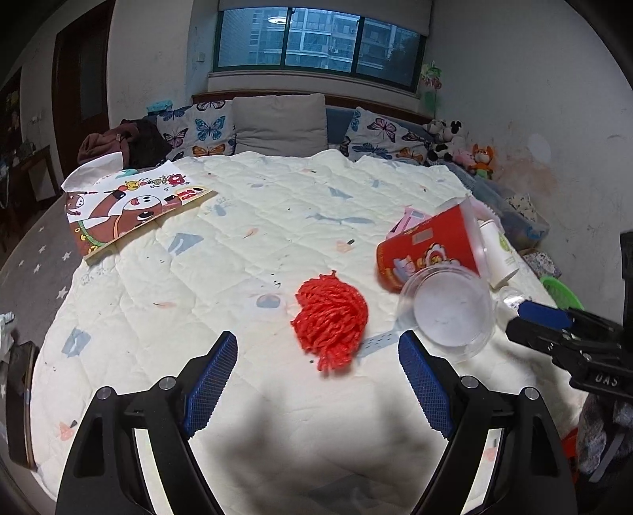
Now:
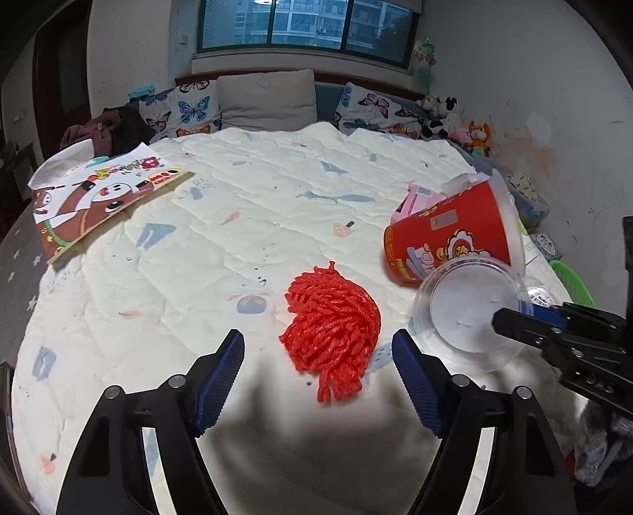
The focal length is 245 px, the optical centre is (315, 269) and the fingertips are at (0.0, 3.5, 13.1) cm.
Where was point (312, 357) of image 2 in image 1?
[314, 337]
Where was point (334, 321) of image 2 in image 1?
[332, 308]
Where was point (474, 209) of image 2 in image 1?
[446, 226]
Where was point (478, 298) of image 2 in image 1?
[452, 299]
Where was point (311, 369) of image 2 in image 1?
[313, 347]
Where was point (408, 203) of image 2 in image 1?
[402, 224]
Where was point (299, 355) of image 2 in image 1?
[305, 336]
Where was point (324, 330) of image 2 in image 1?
[324, 315]
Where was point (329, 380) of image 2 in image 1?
[327, 355]
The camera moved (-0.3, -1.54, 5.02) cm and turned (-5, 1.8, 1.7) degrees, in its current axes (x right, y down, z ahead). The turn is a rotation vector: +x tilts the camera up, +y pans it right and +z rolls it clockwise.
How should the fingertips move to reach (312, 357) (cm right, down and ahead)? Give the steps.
Same point in image 1: (314, 337)
Lens distortion: small
Without the rotation = (314, 337) rotated by (5, -1.8, -1.7) degrees = (308, 315)
Disparity in y = 315 - 357 = -42 px
Pixels from centre = 315 - 269 = 46 px
Depth = (focal length × move down - pixels from centre × move ahead) / disparity = (245 × (-1.54) - 46 × 5.02) / (-42) = (-377.3 - 230.92) / (-42) = -608.22 / (-42) = 14.5 cm
Right of the camera ≈ -0.2 cm
Down from the camera ≈ 5.5 cm
From the fingertips = (right, down, depth) - fingertips = (-0.2, 5.5, 14.5) - (0.0, 3.5, 13.1) = (-0.2, 2.0, 1.4) cm
Between the fingers? no
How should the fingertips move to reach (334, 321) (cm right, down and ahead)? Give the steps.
Same point in image 1: (332, 308)
Lens distortion: small
Without the rotation = (332, 308) rotated by (5, -1.8, -1.7) degrees = (325, 286)
Disparity in y = 286 - 321 = -35 px
Pixels from centre = 286 - 269 = 17 px
Depth = (focal length × move down - pixels from centre × move ahead) / disparity = (245 × (-1.54) - 17 × 5.02) / (-35) = (-377.3 - 85.34) / (-35) = -462.64 / (-35) = 13.2 cm
Right of the camera = (x - centre x) × depth / focal length = (334 - 315) × 13.2 / 245 = 1.0 cm
Down from the camera = (y - centre y) × depth / focal length = (321 - 269) × 13.2 / 245 = 2.8 cm
From the fingertips = (right, down, depth) - fingertips = (1.0, 2.8, 13.2) - (0.0, 3.5, 13.1) = (1.0, -0.7, 0.1) cm
Between the fingers? yes
